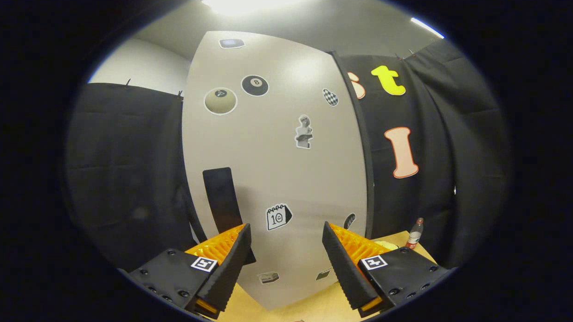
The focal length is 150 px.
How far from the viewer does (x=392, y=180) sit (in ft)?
2.204

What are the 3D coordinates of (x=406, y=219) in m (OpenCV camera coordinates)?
(0.709, 0.390, 0.621)

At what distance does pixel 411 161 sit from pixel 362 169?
1.970 feet

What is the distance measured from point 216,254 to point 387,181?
845 millimetres

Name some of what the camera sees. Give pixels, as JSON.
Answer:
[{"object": "wooden table", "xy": [312, 308]}, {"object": "shoe cabinet door", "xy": [275, 155]}]

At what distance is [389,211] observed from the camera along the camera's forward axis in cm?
66.9

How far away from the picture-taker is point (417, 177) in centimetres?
61.3

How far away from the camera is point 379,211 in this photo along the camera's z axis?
0.690 m

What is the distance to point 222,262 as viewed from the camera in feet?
0.228

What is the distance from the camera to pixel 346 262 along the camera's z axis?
7.1cm

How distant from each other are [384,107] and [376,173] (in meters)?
0.437

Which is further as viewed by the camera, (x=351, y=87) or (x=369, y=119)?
(x=369, y=119)

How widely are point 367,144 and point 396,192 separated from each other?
1.913 feet

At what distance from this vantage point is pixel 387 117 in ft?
2.237

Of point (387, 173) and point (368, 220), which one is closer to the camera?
point (368, 220)

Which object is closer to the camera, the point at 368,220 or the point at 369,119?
the point at 368,220

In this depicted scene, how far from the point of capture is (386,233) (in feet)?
2.179

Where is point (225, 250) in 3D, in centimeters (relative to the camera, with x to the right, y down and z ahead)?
(-4.6, 7.5, 8.6)
